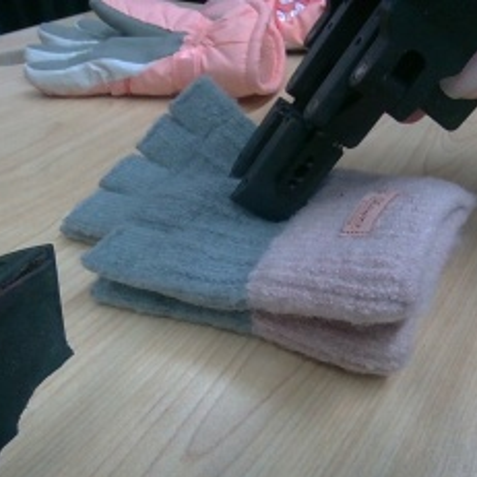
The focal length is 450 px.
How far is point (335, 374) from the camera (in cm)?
14.7
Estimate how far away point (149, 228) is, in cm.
17.8
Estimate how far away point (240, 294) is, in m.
0.146
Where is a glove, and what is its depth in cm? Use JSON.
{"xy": [157, 44], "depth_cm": 32.0}
